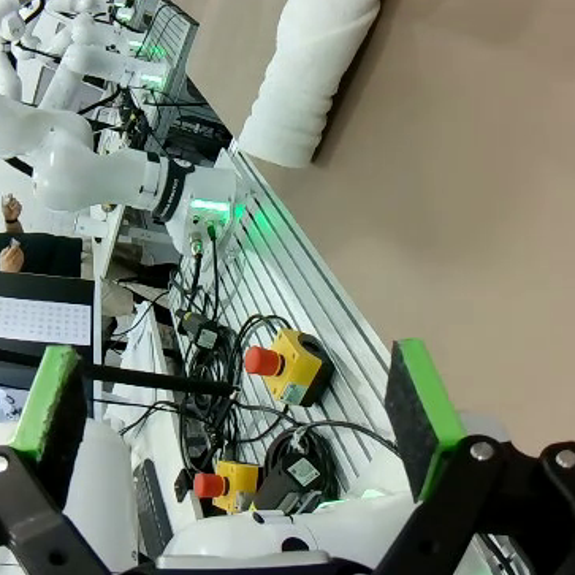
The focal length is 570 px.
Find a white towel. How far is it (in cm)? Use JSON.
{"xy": [312, 54], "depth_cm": 53.4}
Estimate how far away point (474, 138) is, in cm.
38.3
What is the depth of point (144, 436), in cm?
123.5
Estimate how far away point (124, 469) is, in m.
0.406
